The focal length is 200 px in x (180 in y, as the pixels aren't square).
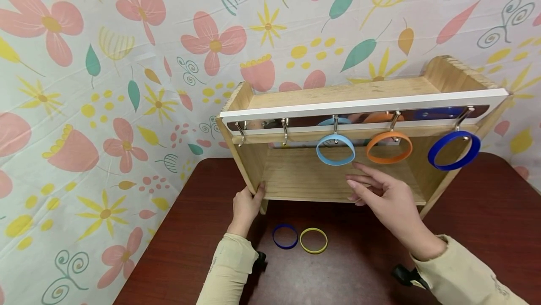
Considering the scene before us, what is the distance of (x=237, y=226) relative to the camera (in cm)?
44.9

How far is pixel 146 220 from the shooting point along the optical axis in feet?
1.897

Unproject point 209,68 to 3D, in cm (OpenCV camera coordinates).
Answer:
(-13.5, -23.3, 50.2)

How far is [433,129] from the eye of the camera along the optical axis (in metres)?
0.290

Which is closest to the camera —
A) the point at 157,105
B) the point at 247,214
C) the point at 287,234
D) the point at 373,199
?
the point at 373,199

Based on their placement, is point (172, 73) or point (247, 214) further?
point (172, 73)

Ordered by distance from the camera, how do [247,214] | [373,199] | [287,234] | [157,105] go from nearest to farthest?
[373,199], [247,214], [287,234], [157,105]

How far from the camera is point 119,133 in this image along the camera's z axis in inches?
20.36

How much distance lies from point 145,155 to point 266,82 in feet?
1.381

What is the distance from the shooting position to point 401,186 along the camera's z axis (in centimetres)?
30.2

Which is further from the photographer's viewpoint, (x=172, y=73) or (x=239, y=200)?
(x=172, y=73)

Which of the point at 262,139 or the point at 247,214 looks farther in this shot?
the point at 247,214

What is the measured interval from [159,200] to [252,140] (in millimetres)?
450

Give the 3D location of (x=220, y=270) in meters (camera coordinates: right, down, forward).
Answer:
(-0.083, 0.254, 0.390)

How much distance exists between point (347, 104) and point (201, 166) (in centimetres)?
75.1

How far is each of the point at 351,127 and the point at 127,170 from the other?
1.791ft

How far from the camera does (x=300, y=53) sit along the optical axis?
447 millimetres

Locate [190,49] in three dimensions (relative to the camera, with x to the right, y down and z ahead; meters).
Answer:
(-0.171, -0.270, 0.471)

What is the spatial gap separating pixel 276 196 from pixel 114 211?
38.9 cm

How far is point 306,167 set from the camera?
56.4 cm

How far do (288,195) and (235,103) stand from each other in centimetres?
27.5

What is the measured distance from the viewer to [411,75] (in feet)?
1.446

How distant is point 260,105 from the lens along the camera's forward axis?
45.4 centimetres
